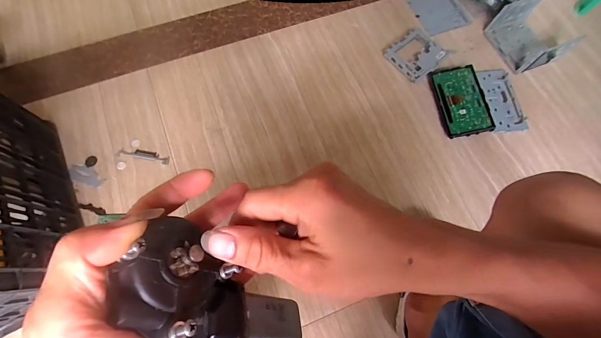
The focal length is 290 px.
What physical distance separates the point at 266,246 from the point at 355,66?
775 mm

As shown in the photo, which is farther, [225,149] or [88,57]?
[88,57]

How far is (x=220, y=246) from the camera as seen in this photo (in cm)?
16.8

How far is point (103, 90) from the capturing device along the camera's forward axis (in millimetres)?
818

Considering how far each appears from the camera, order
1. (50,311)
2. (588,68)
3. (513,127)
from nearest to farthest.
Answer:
(50,311)
(513,127)
(588,68)

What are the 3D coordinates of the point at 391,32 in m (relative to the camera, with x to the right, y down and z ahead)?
(0.275, -0.409, 0.875)

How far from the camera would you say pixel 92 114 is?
0.788 metres

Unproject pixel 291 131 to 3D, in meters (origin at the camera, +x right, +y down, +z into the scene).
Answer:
(-0.024, -0.102, 0.785)

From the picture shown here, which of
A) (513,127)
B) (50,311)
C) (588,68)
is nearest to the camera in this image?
(50,311)

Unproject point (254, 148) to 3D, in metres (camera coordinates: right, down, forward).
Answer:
(-0.122, -0.053, 0.765)

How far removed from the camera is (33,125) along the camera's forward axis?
2.312 feet

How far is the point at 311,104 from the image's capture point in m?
0.805

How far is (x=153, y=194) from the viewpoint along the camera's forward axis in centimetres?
19.2

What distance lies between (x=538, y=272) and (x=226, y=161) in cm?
67.1

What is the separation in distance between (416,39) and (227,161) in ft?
2.108

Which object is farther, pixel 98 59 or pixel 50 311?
pixel 98 59

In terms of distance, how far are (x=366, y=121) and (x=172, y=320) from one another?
718 mm

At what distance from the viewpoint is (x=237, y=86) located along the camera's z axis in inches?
32.34

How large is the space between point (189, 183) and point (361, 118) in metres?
0.662

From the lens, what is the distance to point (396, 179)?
73.5cm

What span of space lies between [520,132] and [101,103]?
3.662 ft

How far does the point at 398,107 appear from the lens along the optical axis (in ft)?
2.628
